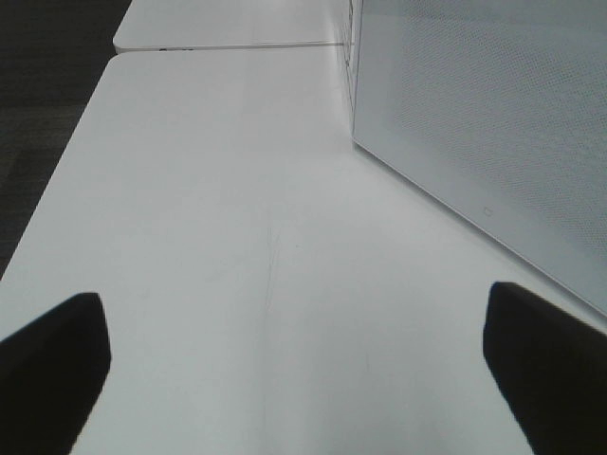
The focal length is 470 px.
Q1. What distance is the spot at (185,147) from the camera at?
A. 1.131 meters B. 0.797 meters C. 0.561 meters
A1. C

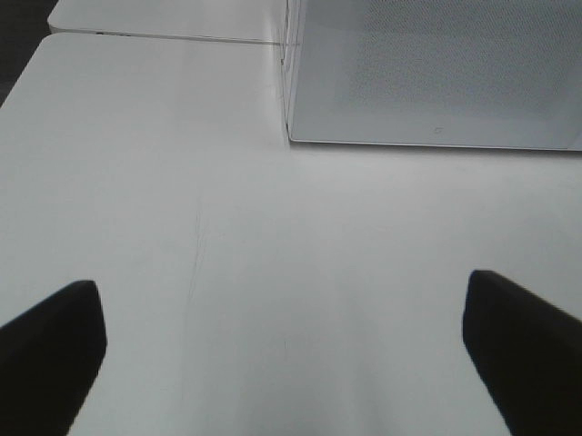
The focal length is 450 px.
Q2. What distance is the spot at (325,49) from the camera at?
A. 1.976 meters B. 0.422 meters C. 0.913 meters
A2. B

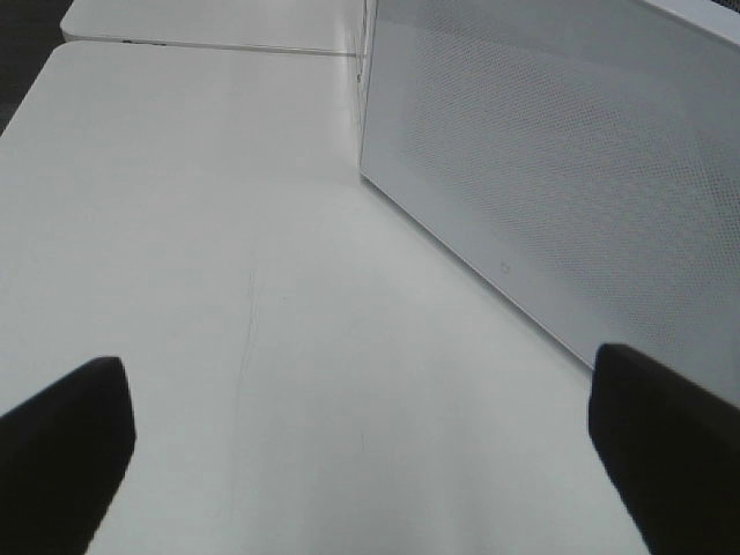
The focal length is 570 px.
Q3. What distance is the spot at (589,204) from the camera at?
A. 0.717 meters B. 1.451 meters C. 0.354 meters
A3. C

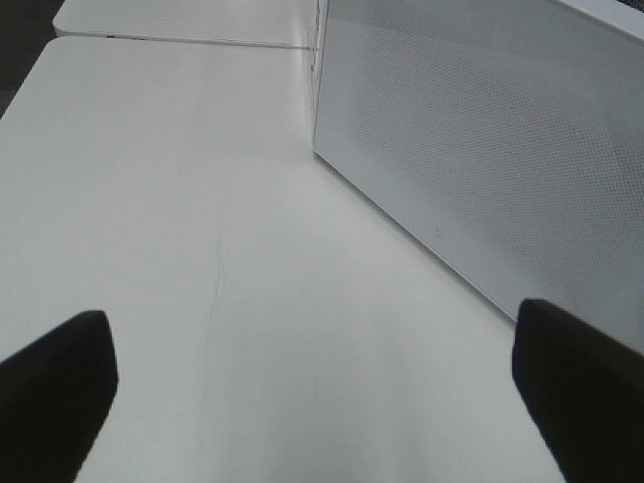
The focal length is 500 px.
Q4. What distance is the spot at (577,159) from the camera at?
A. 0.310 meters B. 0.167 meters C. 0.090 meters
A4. A

